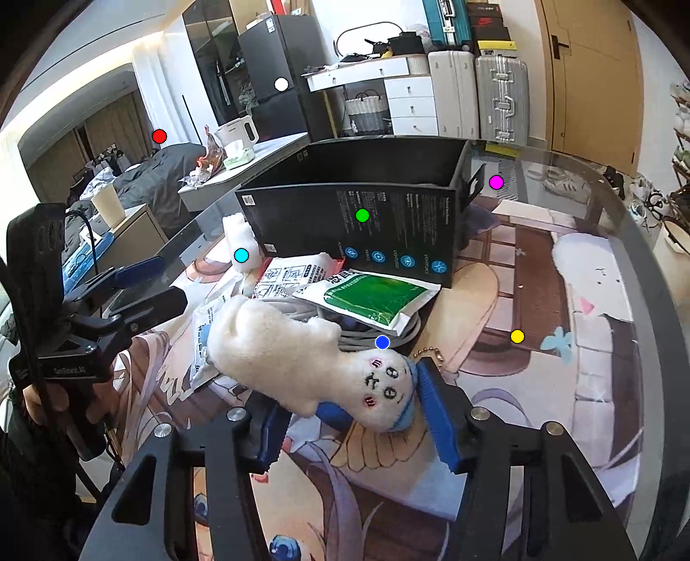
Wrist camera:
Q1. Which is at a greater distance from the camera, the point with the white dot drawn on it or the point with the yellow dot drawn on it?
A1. the point with the white dot drawn on it

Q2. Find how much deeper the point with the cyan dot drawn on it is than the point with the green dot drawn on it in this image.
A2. 0.044 meters

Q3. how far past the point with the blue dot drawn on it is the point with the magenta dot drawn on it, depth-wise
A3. 0.144 meters

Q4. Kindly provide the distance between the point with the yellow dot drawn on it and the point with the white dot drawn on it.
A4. 2.474 meters

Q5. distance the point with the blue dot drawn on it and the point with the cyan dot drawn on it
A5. 0.140 meters

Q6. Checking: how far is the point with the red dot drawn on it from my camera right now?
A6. 2.159 meters

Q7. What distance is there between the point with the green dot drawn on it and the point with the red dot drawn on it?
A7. 3.806 meters

